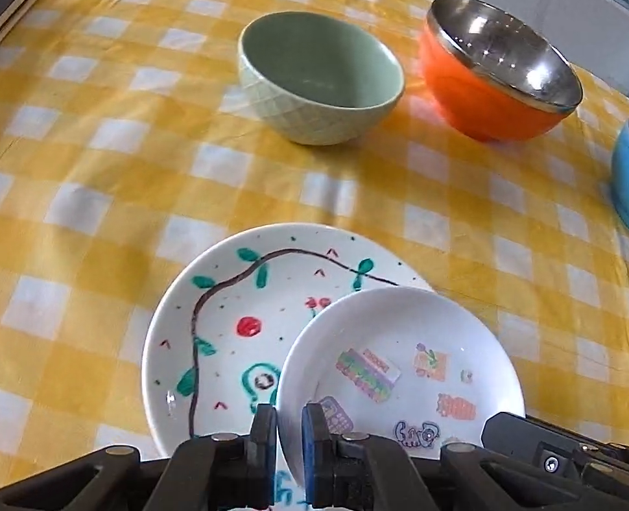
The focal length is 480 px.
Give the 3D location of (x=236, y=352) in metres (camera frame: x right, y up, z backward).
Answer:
(-0.033, -0.040, -0.197)

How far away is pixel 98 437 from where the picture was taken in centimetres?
17.5

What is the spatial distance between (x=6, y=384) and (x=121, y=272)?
76 millimetres

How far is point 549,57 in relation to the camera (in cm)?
33.3

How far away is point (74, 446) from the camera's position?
0.170 meters

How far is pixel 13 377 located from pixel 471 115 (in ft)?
1.022

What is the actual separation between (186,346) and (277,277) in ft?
0.174

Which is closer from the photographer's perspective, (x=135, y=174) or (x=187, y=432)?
(x=187, y=432)

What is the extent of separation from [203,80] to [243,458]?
0.867 ft

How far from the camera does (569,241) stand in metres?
0.317

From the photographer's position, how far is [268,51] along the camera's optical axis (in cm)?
27.4

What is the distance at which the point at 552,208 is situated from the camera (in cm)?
33.0

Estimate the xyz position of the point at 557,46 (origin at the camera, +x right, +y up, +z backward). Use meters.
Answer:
(0.835, 0.737, -1.410)

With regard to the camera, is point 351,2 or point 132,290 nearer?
point 132,290

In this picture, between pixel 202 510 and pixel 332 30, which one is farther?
pixel 332 30

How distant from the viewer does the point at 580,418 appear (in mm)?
242

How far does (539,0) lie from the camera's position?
1.293 m

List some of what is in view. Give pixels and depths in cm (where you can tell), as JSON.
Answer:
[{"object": "green bowl", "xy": [322, 76], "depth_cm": 29.9}, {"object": "orange steel-lined bowl", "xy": [499, 65]}, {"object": "larger painted plate", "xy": [222, 336], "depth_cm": 19.9}]
